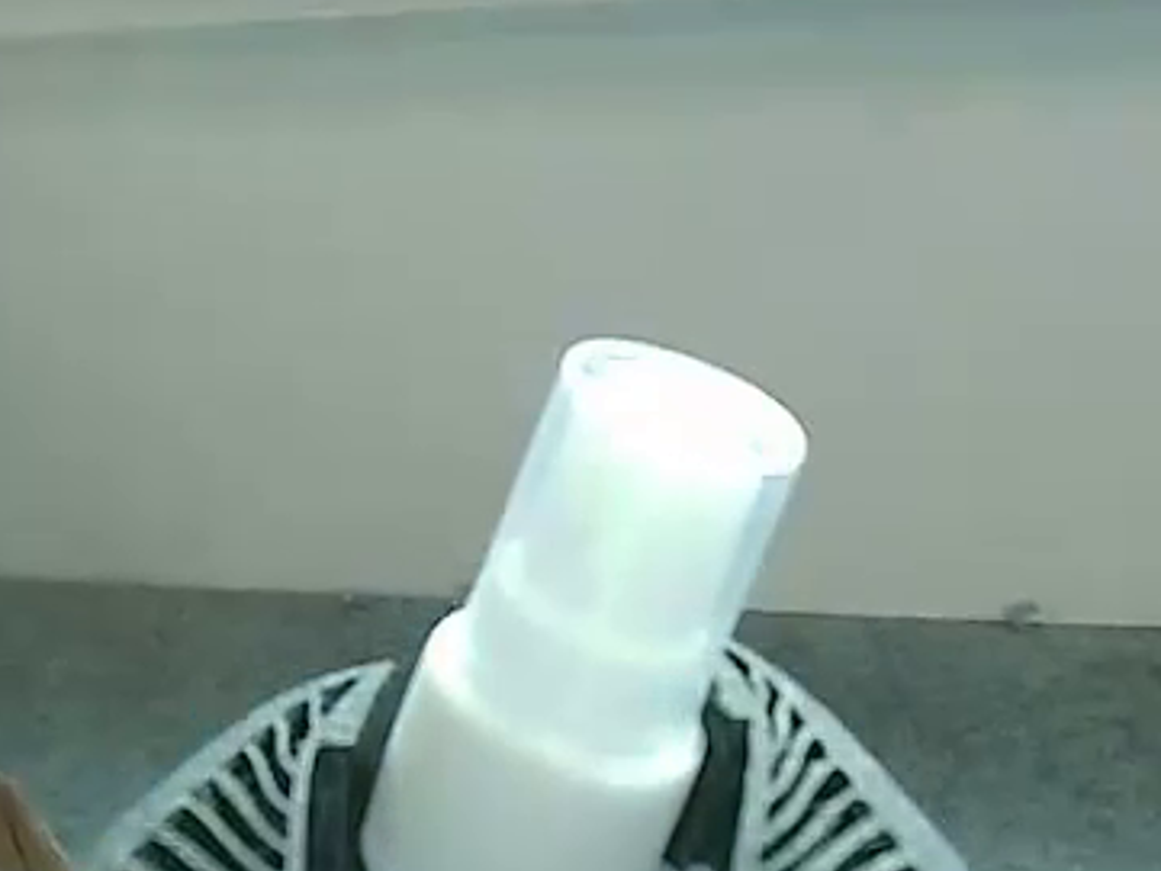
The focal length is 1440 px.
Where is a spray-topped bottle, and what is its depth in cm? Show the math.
Position in the image: (545, 747)
Edges: (396, 717), (671, 826)
Span in pixels = sqrt((671 - 396)^2 + (826 - 717)^2) = 296 px
Actual span: about 2.3 cm
Distance = focal length * actual span / span in pixels = 1440 * 2.3 / 296 = 11.2 cm
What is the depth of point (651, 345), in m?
0.518
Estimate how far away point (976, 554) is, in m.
0.527
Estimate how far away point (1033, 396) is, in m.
0.493
